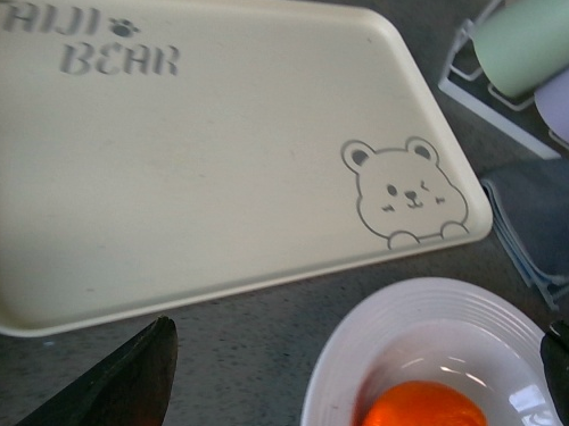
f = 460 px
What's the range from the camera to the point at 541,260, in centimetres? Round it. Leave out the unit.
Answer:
39
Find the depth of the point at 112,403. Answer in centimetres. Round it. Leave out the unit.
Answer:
7
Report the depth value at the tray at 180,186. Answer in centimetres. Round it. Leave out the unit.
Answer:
31
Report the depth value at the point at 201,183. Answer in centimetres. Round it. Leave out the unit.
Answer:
32
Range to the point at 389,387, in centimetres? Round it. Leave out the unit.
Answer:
28
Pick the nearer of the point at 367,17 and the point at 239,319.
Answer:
point at 239,319
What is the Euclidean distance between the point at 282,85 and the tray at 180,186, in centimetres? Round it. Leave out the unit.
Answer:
14
